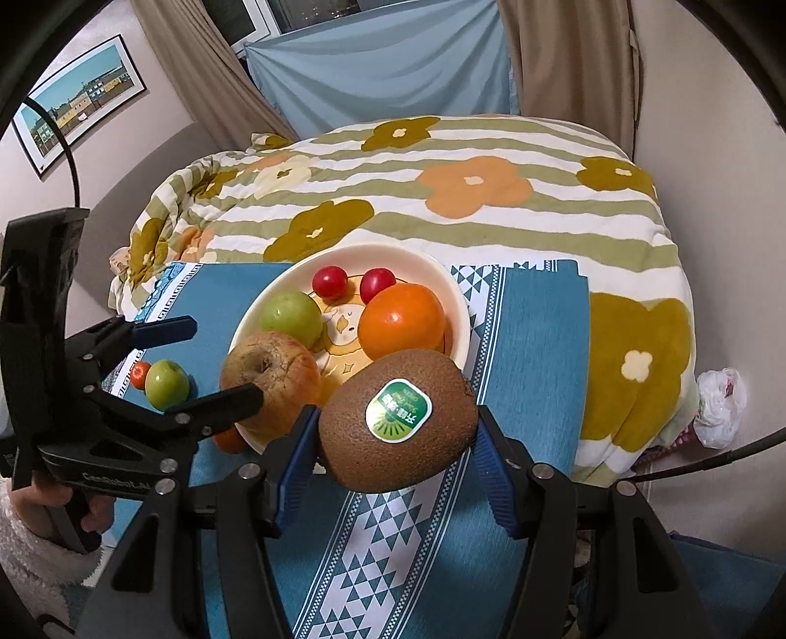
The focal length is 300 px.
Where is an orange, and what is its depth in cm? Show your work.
Location: (405, 316)
Edge pixels: (358, 326), (443, 311)
Span in the image = √((443 - 358)² + (326 - 311)²) = 86 px
True span ≈ 5.8 cm
Depth = focal length × true span / span in the image = 300 × 5.8 / 86 = 20.2 cm
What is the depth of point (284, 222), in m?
0.79
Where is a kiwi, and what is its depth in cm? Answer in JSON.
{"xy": [405, 449], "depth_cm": 9.1}
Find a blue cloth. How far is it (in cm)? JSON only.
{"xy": [421, 562], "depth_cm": 14.9}
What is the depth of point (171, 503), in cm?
5.1
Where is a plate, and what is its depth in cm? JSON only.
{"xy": [339, 356], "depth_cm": 24.4}
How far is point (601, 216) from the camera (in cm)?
47.9
